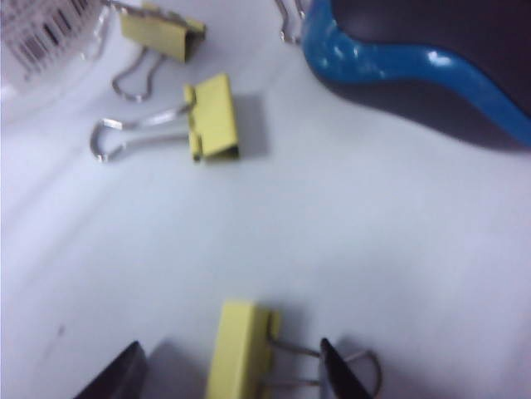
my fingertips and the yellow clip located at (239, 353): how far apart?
roughly 4 mm
